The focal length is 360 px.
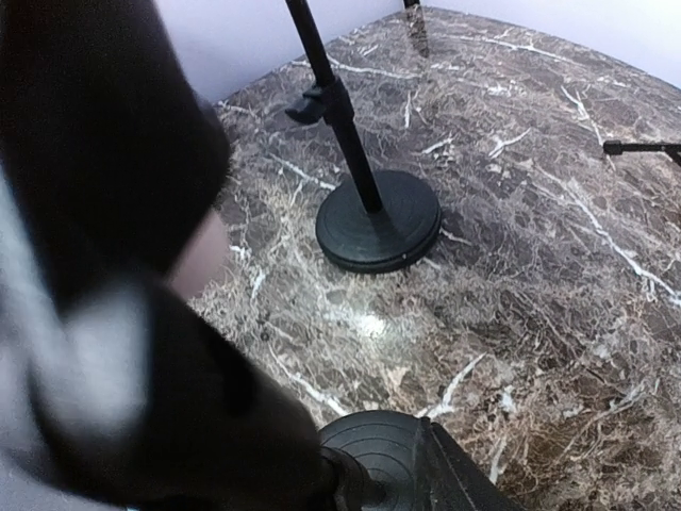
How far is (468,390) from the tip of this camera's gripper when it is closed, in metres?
0.163

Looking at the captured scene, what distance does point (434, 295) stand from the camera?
27.3cm

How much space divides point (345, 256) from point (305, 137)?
0.218 meters

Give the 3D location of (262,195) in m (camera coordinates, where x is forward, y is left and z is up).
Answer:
(0.406, 0.077, 0.069)

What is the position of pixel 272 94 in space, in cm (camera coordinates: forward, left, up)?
(56.5, 9.6, 27.1)

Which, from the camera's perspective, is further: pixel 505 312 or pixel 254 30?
pixel 254 30

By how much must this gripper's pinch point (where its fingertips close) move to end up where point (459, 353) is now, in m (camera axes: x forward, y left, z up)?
(0.146, -0.090, -0.017)

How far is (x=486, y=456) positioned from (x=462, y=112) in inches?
14.46

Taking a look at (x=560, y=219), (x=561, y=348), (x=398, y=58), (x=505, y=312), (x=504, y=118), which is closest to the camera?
(x=561, y=348)

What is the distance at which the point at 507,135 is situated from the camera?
0.353m

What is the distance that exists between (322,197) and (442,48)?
36.9 cm

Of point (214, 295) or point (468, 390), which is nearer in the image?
point (468, 390)

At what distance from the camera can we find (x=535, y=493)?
167 mm

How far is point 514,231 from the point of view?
11.14 inches

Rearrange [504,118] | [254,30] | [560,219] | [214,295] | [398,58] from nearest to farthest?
[560,219] → [214,295] → [504,118] → [398,58] → [254,30]

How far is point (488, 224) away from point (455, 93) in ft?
0.747

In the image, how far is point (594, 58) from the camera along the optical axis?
0.407 metres

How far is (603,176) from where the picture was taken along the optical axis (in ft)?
0.934

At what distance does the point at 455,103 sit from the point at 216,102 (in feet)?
1.437

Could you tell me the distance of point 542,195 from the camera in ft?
0.967

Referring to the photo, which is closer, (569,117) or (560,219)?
(560,219)

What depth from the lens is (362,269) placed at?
0.980ft

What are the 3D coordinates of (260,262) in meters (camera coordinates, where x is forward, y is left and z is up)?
(0.345, 0.067, -0.006)

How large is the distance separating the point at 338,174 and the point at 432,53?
1.011 feet

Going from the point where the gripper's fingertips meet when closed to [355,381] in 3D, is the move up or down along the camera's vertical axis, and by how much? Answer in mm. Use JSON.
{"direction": "down", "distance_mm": 38}

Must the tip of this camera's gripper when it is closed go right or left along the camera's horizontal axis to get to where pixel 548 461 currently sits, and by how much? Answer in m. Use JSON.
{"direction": "right", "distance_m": 0.137}

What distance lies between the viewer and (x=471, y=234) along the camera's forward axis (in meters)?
0.294
